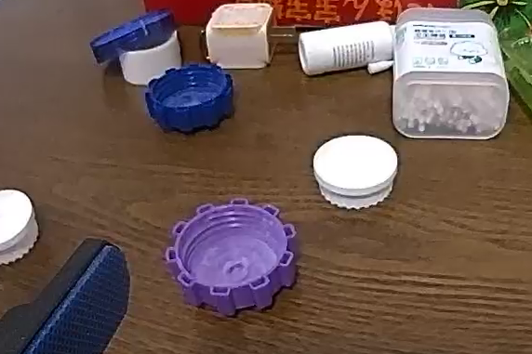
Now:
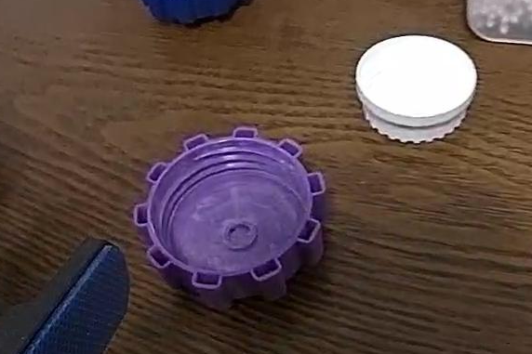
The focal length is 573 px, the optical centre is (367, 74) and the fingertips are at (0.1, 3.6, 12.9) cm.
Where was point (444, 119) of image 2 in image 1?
[376, 189]
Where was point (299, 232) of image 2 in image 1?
[279, 261]
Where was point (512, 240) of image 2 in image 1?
[428, 267]
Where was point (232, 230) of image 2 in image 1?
[231, 269]
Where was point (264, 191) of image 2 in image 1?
[252, 243]
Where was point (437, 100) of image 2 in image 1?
[372, 175]
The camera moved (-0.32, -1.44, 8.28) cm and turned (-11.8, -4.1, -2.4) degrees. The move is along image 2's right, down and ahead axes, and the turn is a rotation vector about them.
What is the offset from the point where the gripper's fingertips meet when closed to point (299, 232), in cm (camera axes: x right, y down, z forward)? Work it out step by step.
Match in image 1: (279, 261)
Lens distortion: too large to triangulate
Depth ~ 14.3 cm
Right of the camera ~ -1.8 cm
Down from the camera ~ 4.1 cm
Offset = (right, down, depth) - fingertips = (-1.8, 4.1, 14.3) - (0.1, 3.6, 12.9) = (-1.9, 0.5, 1.4) cm
Is that point where the fingertips would close? maybe
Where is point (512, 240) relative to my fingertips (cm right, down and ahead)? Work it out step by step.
Match in image 1: (428, 267)
Lens distortion: large, but it mostly cancels out here
Without the rotation = (428, 267) rotated by (11.8, 4.1, 2.4) degrees = (461, 147)
Parallax in y = 147 - 240 = -93 px
Pixels from centre = 147 - 74 = 73 px
Depth = (focal length * move down - pixels from centre * move ahead) / parallax = (573 * (-1.44) - 73 * 8.28) / (-93) = (-825.12 - 604.44) / (-93) = -1429.56 / (-93) = 15.4 cm
Right of the camera ~ 4.1 cm
Down from the camera ~ 4.7 cm
Offset = (right, down, depth) - fingertips = (4.1, 4.7, 15.4) - (0.1, 3.6, 12.9) = (4.0, 1.1, 2.5) cm
Is that point where the fingertips would close? no
